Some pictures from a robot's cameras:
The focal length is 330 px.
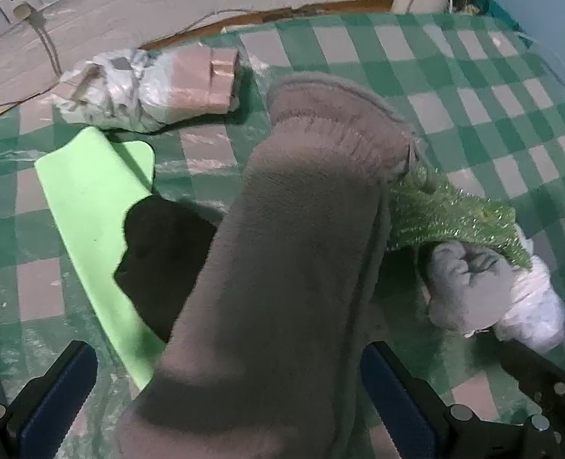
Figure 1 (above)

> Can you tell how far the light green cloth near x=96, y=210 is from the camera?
6.7 in
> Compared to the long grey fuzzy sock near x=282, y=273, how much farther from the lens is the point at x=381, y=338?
2.3 in
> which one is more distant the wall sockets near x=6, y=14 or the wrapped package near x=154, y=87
The wall sockets
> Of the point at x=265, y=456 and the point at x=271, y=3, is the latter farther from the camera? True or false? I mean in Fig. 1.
True
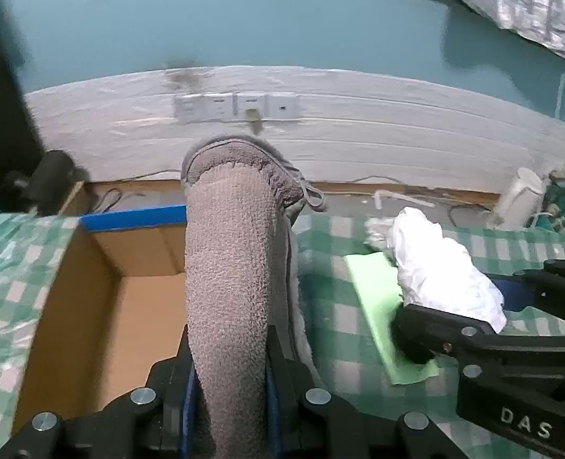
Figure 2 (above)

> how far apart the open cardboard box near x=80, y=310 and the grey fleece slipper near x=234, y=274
11.1 in
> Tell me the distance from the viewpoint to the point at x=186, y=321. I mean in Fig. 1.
4.3 in
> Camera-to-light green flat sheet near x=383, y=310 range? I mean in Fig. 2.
14.8 in
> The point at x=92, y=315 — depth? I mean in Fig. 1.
6.1 in
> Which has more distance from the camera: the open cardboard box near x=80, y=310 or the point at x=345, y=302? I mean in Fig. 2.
The point at x=345, y=302
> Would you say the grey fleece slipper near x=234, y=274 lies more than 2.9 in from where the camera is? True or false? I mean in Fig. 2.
True
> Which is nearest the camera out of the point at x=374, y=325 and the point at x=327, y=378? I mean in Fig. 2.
The point at x=327, y=378
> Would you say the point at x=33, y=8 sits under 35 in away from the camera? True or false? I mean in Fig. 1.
True
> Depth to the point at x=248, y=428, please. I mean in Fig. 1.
4.5 in
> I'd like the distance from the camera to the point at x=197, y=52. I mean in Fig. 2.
28.8 in
